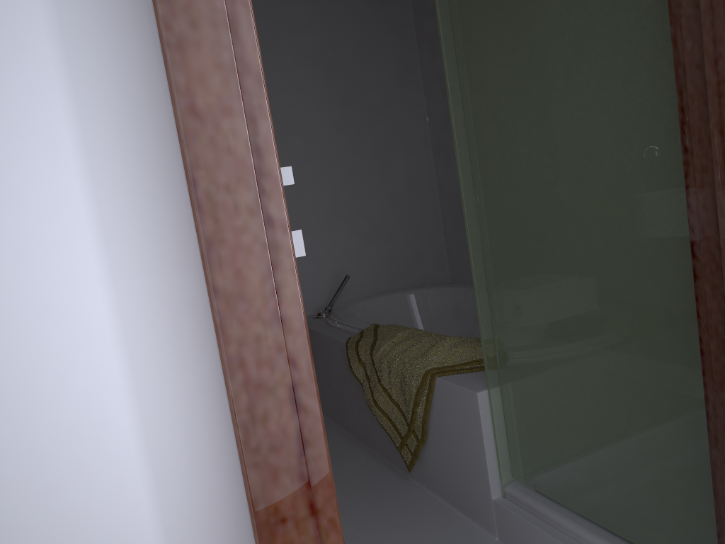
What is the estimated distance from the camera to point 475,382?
1887 millimetres

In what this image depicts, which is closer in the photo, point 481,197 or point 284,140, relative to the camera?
point 481,197

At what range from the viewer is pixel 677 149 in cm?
113

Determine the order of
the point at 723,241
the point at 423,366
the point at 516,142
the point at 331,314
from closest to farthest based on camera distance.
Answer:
the point at 723,241 < the point at 516,142 < the point at 423,366 < the point at 331,314

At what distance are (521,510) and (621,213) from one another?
36.2 inches

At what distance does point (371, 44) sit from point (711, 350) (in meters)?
2.91

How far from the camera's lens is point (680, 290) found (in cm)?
118

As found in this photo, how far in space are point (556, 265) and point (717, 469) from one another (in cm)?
56

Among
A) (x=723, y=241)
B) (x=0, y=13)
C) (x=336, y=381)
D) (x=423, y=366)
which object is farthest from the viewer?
(x=336, y=381)

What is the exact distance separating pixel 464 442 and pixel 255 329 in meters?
1.49

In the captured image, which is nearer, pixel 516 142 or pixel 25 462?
pixel 25 462

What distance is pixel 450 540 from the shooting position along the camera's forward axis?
188 centimetres

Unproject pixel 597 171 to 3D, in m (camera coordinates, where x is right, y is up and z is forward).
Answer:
(0.49, 0.21, 1.31)

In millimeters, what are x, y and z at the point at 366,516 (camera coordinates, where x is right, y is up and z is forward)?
(13, -817, 2096)

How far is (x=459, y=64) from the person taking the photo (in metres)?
1.67

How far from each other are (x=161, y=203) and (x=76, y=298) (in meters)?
0.11

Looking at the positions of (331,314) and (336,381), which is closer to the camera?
(336,381)

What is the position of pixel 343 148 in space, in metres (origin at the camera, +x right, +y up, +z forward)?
(-0.11, 0.69, 3.48)

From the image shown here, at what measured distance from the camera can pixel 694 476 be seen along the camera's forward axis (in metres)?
1.24

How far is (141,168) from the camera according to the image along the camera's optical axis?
1.84ft

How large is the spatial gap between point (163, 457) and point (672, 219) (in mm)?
998

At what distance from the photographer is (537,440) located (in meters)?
1.68

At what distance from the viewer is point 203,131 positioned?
0.53m
